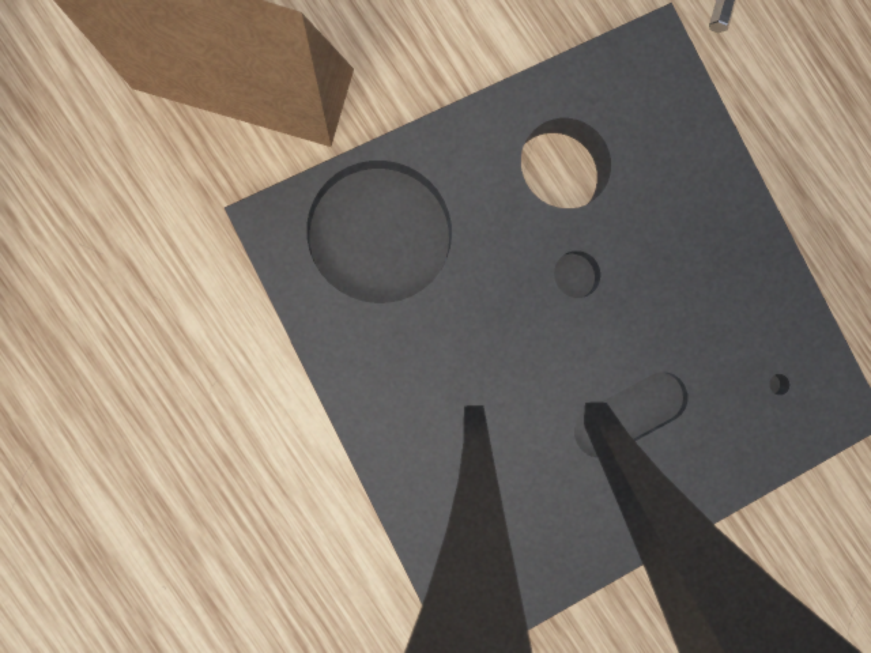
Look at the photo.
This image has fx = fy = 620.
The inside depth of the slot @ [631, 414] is 4 mm.
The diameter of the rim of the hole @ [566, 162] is 32 mm.
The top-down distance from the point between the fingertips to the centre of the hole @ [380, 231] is 70 mm.
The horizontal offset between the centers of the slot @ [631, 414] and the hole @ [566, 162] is 90 mm.
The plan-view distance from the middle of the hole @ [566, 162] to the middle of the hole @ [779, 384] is 108 mm.
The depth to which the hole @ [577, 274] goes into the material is 6 mm.
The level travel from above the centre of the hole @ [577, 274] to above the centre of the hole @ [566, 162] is 39 mm.
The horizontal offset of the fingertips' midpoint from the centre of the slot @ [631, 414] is 46 mm.
